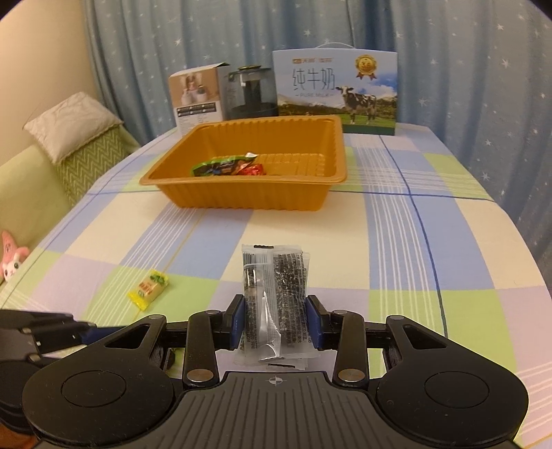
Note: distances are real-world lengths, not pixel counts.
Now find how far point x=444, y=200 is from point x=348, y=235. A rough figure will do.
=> 18 cm
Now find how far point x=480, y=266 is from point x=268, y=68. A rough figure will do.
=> 57 cm
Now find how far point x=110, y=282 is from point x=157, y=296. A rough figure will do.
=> 8 cm
